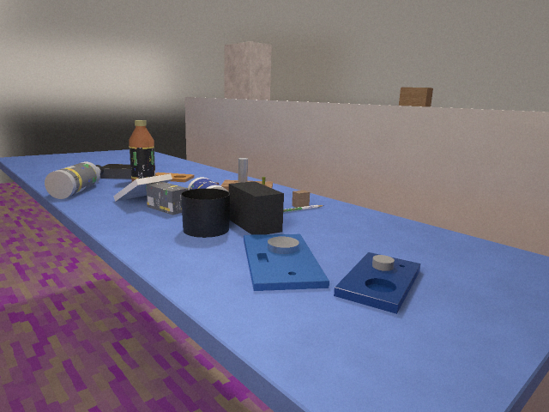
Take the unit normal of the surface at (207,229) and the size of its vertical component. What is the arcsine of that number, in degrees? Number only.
2

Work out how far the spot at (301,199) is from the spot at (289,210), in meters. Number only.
0.052

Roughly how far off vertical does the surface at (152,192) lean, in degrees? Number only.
0

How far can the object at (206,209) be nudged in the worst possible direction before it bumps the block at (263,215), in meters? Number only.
0.020

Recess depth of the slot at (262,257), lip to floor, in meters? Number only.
0.009

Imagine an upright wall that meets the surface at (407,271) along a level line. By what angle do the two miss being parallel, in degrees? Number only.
89

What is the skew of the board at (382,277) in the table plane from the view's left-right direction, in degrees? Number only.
60

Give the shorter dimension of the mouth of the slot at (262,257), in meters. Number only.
0.015

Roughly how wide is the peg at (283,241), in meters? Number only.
0.050

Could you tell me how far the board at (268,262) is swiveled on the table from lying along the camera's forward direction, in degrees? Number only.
9

